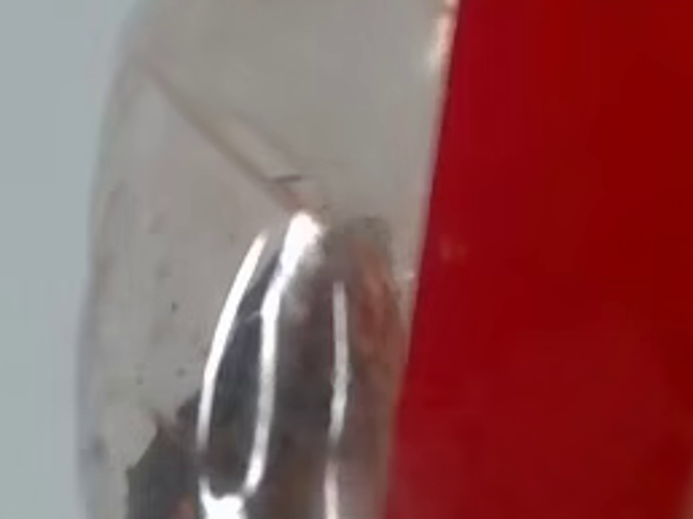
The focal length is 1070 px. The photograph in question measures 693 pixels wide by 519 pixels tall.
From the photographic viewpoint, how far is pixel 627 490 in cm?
7.3

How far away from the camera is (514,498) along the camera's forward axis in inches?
3.03

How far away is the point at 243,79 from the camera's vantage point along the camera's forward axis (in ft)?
0.687

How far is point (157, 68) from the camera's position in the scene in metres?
0.214

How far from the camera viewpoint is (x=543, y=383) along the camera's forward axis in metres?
0.133
